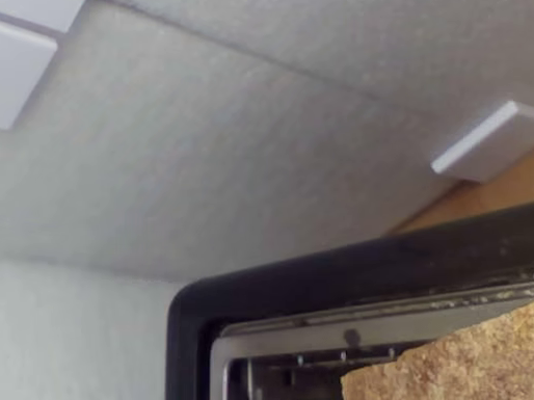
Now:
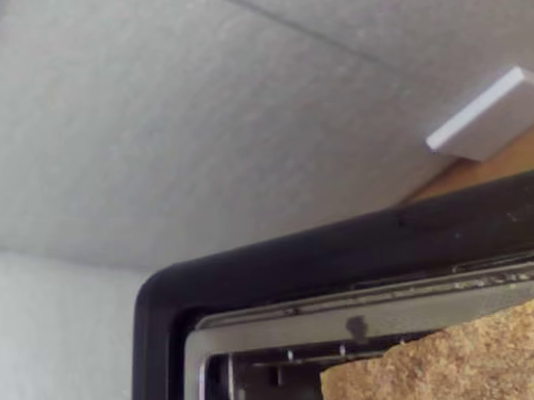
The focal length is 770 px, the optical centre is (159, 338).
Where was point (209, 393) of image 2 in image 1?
[231, 391]
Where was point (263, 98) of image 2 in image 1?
[281, 132]
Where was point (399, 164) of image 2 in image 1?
[407, 185]
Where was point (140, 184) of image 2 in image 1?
[173, 206]
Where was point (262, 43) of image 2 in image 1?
[279, 88]
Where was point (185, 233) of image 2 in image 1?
[214, 247]
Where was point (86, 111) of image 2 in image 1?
[126, 146]
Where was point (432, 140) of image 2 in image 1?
[436, 165]
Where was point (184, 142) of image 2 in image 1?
[212, 170]
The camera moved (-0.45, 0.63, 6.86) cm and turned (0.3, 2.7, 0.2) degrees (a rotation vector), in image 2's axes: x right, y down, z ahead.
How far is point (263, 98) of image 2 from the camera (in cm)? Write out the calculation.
In image 1: (281, 132)
Lens distortion: small
With the camera's turn undone = (281, 132) rotated by (-0.3, -2.7, -0.2) degrees = (243, 137)
Parallax in y = 137 − 98 = 39 px
Pixels from centre = 137 − 338 = -201 px
Depth = (focal length × move down − pixels from centre × move ahead) / parallax = (770 × 0.63 − (-201) × 6.86) / 39 = (485.1 − (-1378.86)) / 39 = 1863.96 / 39 = 47.8 cm
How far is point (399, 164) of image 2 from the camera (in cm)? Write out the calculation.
In image 1: (407, 185)
Lens distortion: small
With the camera's turn undone = (407, 185) rotated by (-0.3, -2.7, -0.2) degrees = (367, 190)
Parallax in x = 367 − 399 = -32 px
Pixels from centre = 367 − 159 = 208 px
Depth = (focal length × move right − pixels from centre × move ahead) / parallax = (770 × (-0.45) − 208 × 6.86) / (-32) = (-346.5 − 1426.88) / (-32) = -1773.38 / (-32) = 55.4 cm
